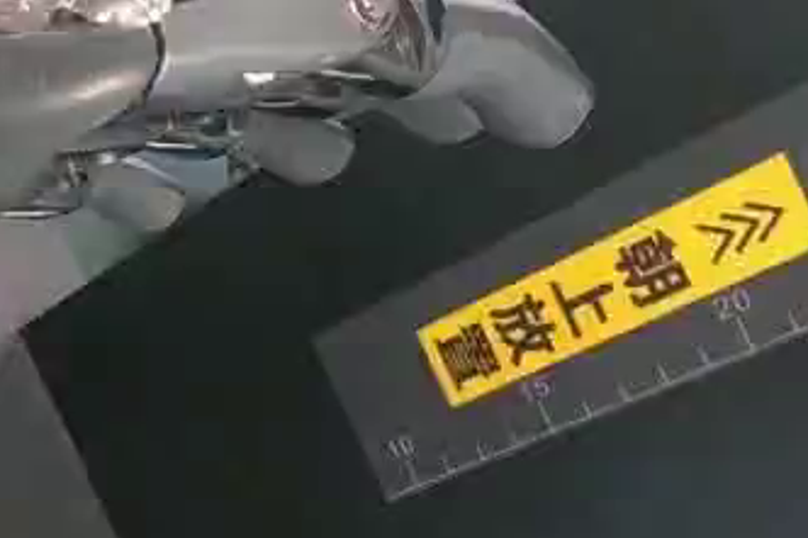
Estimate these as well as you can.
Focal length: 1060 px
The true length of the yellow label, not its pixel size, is 9.4 cm.
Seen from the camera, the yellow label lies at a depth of 23.2 cm.
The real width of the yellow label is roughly 2.2 cm.
